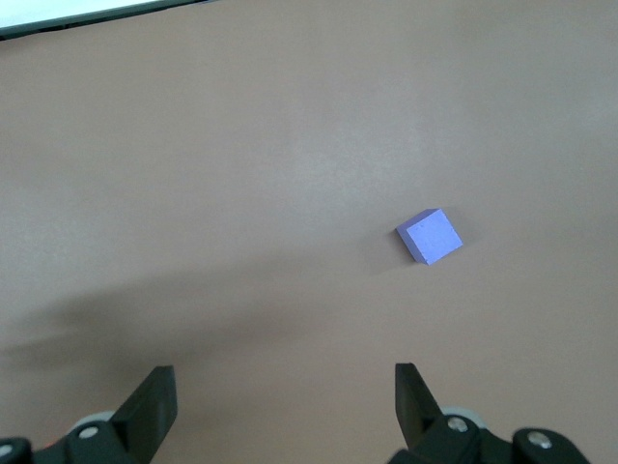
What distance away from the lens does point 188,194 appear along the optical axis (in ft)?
1.881

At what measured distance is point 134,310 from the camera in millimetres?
580

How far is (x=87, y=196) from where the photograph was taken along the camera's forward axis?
1.867ft

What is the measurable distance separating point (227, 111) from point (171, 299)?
0.302 metres

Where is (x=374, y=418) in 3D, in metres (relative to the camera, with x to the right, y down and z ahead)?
(0.102, 0.298, 0.601)

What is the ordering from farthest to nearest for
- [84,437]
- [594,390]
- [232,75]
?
1. [594,390]
2. [232,75]
3. [84,437]

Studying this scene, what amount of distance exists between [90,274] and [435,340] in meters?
0.554

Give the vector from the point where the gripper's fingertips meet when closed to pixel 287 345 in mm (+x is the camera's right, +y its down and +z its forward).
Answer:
(-27, 117, 426)

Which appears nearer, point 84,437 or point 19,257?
point 84,437

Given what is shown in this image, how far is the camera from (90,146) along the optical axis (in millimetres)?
565

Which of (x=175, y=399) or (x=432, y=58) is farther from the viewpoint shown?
(x=432, y=58)

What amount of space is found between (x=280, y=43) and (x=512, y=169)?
0.411 metres

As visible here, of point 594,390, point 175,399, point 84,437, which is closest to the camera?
point 84,437

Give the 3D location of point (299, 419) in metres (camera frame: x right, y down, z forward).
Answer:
(-0.018, 0.298, 0.597)

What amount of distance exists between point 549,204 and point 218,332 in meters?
0.563

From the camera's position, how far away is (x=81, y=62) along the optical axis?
55.9cm

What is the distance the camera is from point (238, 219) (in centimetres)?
57.8

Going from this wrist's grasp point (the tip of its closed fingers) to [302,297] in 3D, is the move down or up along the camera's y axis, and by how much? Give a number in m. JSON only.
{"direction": "down", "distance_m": 0.040}

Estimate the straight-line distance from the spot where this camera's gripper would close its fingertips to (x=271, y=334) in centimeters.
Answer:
43.9

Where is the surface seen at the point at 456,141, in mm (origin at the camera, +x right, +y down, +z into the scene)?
(227, -144, 583)

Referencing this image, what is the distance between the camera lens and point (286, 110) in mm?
572

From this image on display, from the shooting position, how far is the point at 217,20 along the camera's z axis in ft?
1.843

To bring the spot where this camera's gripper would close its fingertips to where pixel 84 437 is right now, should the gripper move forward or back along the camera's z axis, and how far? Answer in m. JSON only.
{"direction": "back", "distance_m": 0.063}

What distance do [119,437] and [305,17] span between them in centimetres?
60.2

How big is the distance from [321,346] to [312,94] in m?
0.393

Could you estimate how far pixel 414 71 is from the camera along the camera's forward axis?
0.575 meters

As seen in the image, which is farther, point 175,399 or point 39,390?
point 39,390
